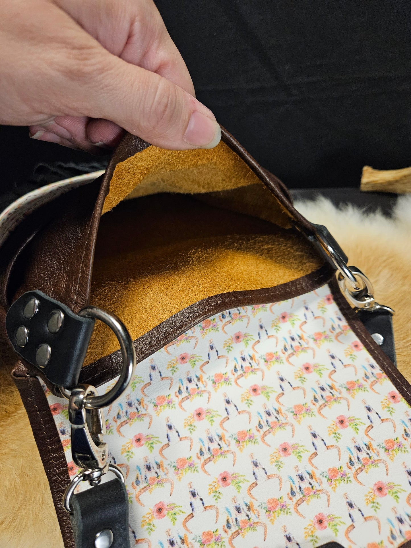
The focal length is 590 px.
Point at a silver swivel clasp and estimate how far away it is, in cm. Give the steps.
Location: (87, 442)
Endpoints: (70, 511), (85, 384)
Apparent span = √((85 − 70)² + (511 − 384)²) = 128 px
Actual span ≈ 5.0 cm
Distance = focal length × actual span ÷ apparent span = 590 × 5.0 ÷ 128 = 23.0 cm
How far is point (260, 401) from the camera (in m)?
0.269
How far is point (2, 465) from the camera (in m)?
0.265
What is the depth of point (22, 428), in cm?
27.6
